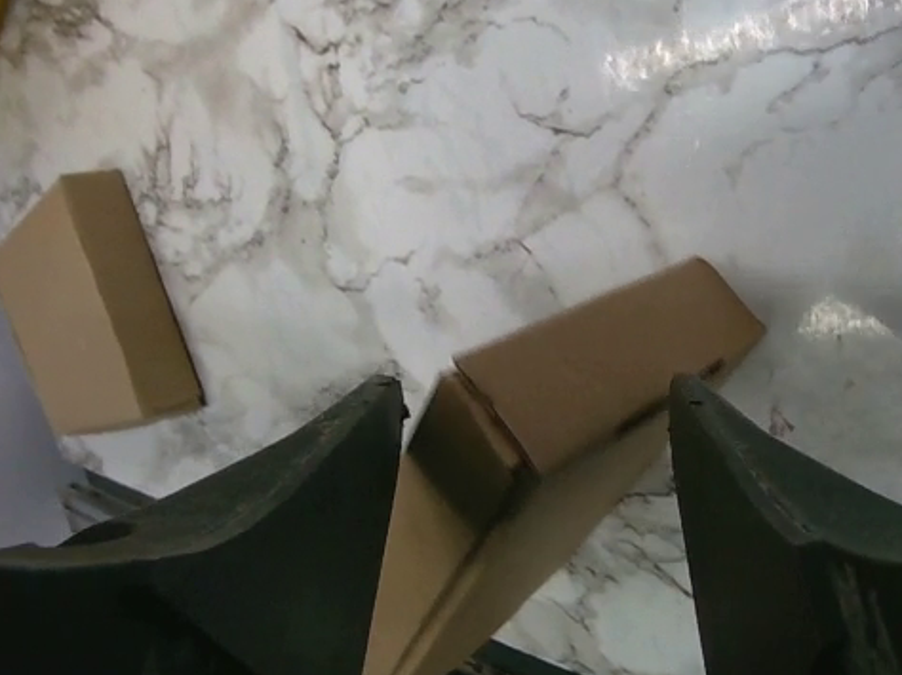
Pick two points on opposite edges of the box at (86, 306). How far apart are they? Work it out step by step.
Real size ≈ 13.2 cm
Edges: (45, 195), (130, 425)
Size in pixels = √((130 − 45)² + (425 − 195)²) = 245 px
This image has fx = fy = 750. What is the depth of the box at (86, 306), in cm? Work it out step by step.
Depth = focal length × real size / size in pixels = 750 × 13.2 / 245 = 40.4 cm
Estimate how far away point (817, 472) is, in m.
0.093
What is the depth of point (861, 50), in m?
0.152
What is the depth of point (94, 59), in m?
0.385
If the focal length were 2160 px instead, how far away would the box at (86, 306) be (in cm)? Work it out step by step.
Depth = focal length × real size / size in pixels = 2160 × 13.2 / 245 = 116.4 cm
